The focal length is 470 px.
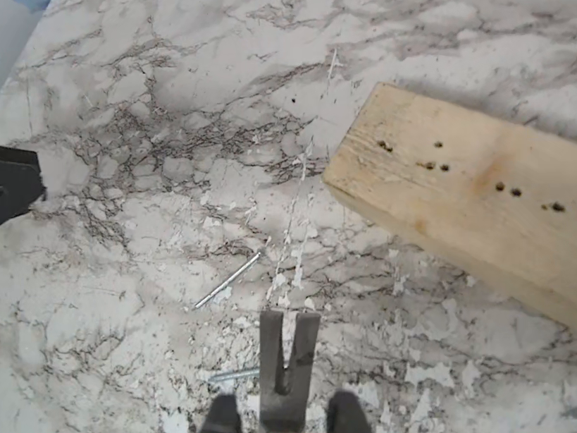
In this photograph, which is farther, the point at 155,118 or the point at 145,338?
the point at 155,118

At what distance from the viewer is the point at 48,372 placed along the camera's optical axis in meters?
0.413

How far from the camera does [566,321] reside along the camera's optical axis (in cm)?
25.6

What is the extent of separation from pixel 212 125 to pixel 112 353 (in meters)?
0.198

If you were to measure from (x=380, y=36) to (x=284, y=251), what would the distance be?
184 mm

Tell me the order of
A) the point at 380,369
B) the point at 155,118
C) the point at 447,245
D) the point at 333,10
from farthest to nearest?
the point at 155,118
the point at 333,10
the point at 380,369
the point at 447,245

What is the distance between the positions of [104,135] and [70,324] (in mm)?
187

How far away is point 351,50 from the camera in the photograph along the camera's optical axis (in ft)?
1.285

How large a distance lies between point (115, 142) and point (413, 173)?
1.081 feet

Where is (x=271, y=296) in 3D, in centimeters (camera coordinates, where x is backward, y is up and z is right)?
(-34.5, -5.0, -1.2)

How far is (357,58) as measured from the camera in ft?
1.265

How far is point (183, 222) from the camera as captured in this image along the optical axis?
1.334 ft

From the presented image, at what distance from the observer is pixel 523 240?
9.79 inches

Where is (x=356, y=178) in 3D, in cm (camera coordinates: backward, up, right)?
(-30.2, 2.4, 4.3)

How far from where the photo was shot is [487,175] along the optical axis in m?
0.267

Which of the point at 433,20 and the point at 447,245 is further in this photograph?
the point at 433,20

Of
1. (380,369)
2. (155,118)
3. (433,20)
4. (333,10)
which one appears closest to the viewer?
(380,369)

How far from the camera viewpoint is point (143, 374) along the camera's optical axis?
0.371 meters

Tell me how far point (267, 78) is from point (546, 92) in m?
0.223

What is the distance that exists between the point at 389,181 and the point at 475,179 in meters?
0.049

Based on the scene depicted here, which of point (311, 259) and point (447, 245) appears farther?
point (311, 259)

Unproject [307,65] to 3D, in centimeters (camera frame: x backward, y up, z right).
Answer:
(-40.8, 12.6, 1.7)

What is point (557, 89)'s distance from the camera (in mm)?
306
